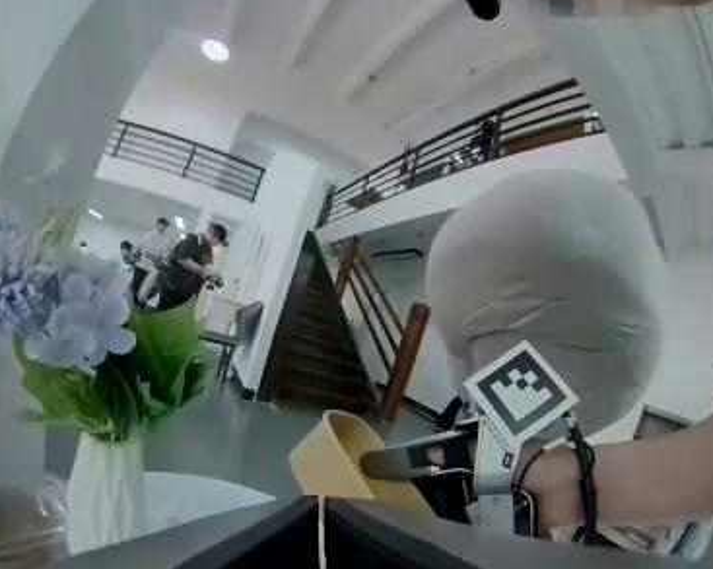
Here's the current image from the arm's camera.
**Question:** For point (255, 395) and the white ribbed vase located at (105, 494), how much farther from the camera is the first (m)? Just the number.
**Answer:** 2.01

**Question:** What is the distance between the camera and point (230, 189) (m)? Just the number.
**Answer:** 5.12

**Question:** Checking: how far is the white ribbed vase located at (105, 494) from point (385, 109) (m)? Just the number.
**Answer:** 6.66

**Question:** From this vantage point, how far off is point (185, 115) (m)? Just the number.
**Answer:** 4.60

**Question:** between point (385, 109) and point (455, 193) which is further from camera
**Answer:** point (385, 109)

**Question:** What's the camera's distance to point (405, 255) (m)? Just the number.
**Answer:** 4.75

